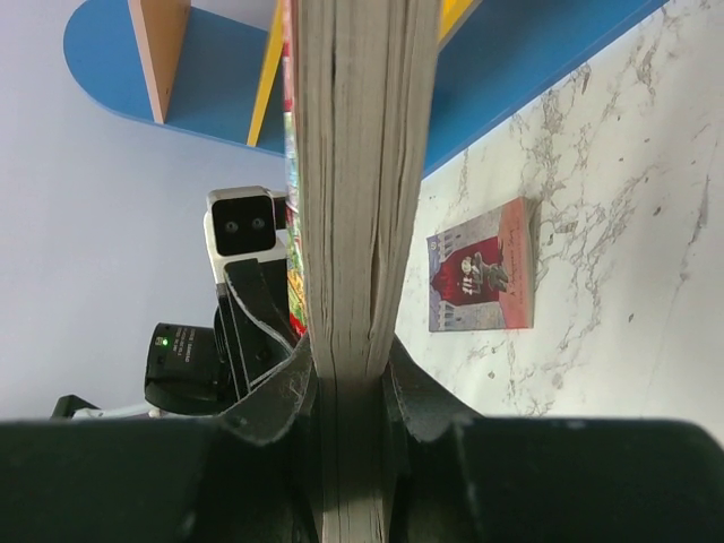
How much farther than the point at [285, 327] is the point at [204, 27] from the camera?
0.429 m
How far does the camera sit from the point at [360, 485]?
0.106 m
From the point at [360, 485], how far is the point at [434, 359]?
0.485 m
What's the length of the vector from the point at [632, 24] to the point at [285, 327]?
0.374 m
